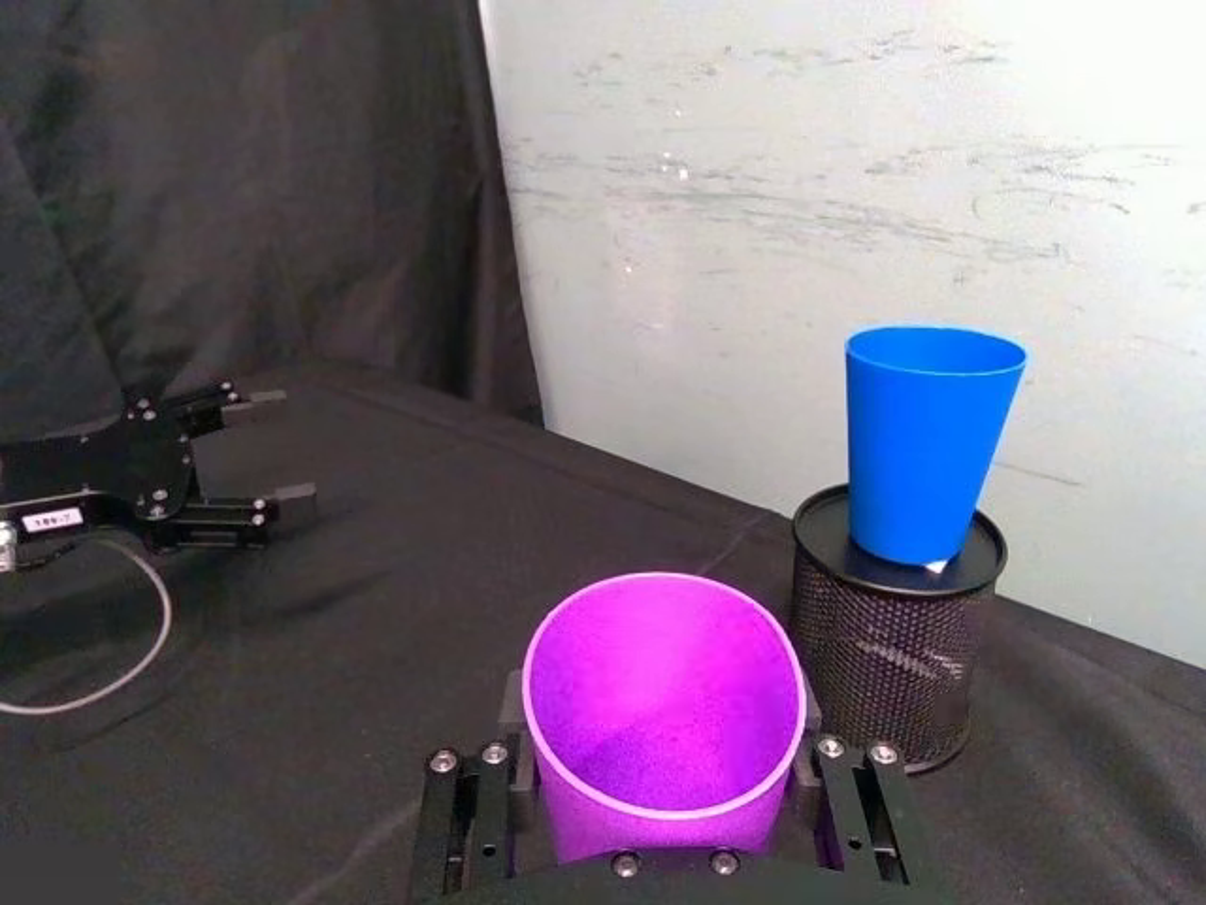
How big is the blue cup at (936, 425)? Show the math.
Actual size: about 9.5 cm
Endpoints: (936, 327), (936, 560)
Size in the image = 560 - 327 = 233 px
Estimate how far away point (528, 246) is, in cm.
101.5
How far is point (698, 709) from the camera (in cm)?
17.1
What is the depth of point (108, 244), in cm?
71.0
